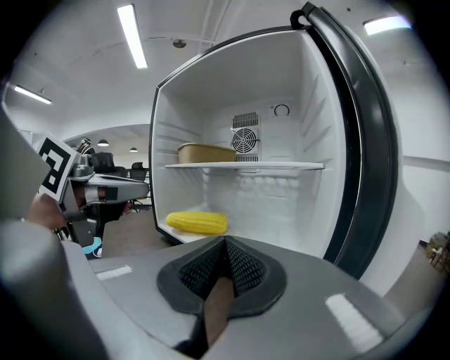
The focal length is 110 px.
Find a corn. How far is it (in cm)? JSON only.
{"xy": [197, 222], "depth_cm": 23.0}
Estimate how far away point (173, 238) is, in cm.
24.6
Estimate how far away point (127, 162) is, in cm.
282.1
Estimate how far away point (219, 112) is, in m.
0.38
